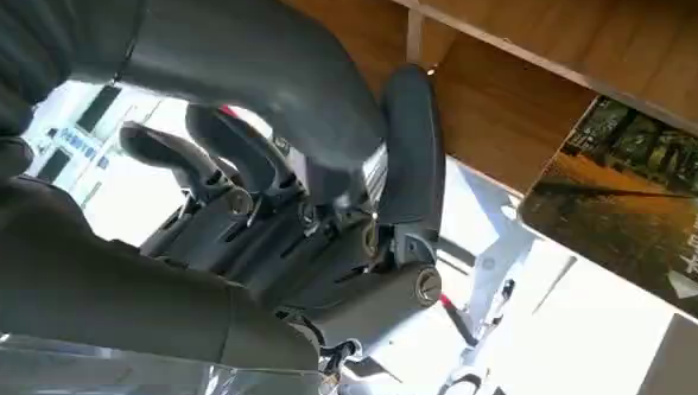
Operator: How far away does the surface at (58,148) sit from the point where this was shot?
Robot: Around 3.48 m.
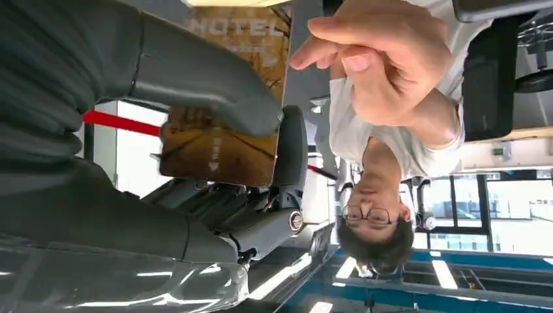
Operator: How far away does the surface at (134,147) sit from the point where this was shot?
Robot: Around 3.21 m.
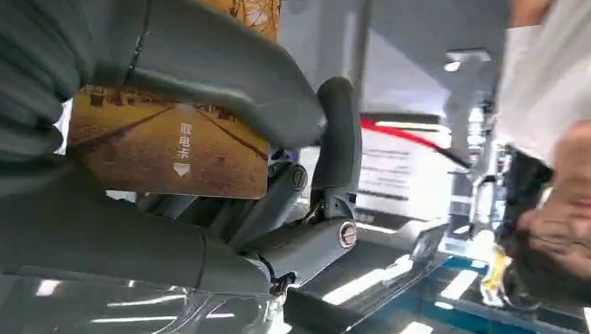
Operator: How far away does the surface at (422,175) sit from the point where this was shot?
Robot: Around 7.12 m.
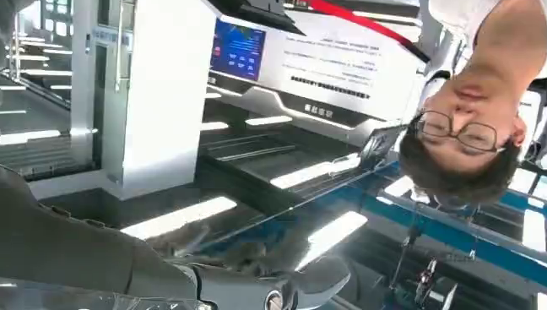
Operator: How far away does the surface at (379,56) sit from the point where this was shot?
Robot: Around 6.99 m.
